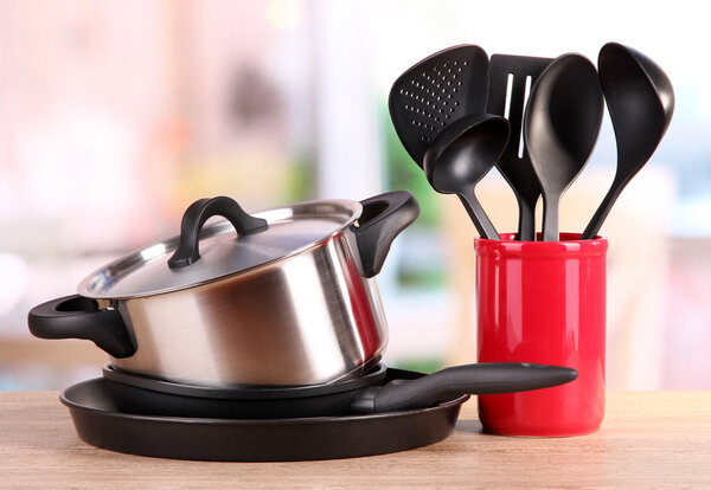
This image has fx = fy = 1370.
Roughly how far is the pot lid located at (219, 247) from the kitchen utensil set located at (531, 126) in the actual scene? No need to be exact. approximately 0.25 metres
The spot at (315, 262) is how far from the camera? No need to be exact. approximately 0.98 metres
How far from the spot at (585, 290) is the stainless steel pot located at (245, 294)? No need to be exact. approximately 0.26 metres
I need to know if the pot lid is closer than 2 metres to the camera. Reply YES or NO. YES
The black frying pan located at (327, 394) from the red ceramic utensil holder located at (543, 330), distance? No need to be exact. approximately 0.17 metres
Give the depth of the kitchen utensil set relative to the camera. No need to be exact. approximately 1.04 metres
